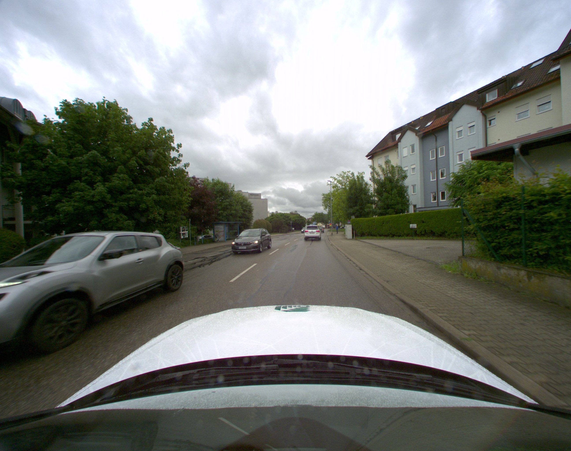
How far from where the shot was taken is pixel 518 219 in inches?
179

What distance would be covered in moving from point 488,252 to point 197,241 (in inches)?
828

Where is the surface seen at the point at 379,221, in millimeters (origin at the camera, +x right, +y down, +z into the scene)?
(8342, -258, 19854)

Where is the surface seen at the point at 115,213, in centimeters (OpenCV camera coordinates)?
(-865, -53, 1065)

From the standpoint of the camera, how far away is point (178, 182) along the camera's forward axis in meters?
14.4

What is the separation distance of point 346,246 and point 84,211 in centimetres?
1477

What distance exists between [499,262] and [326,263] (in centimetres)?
522

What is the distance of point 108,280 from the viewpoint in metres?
3.55

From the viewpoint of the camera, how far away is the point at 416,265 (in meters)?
7.17

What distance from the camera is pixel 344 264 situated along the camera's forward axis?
835 centimetres

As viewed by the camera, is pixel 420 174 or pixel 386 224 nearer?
pixel 386 224

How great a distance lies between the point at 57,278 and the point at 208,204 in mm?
20095

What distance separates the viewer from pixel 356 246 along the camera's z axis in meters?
14.5

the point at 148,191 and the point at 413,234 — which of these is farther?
the point at 413,234

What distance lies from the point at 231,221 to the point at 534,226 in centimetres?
2710

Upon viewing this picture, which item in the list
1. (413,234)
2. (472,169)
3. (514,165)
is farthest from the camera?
(472,169)

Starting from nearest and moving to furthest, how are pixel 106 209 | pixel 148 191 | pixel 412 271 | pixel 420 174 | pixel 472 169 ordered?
pixel 412 271
pixel 106 209
pixel 148 191
pixel 472 169
pixel 420 174

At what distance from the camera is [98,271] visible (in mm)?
3413

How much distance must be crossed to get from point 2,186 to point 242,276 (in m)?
17.9

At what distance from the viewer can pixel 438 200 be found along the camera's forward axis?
2765 cm

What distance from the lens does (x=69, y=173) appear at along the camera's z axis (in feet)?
34.6

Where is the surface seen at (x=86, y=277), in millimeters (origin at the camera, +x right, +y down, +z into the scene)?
(-3063, 789, 3219)

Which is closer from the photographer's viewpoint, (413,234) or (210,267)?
(210,267)
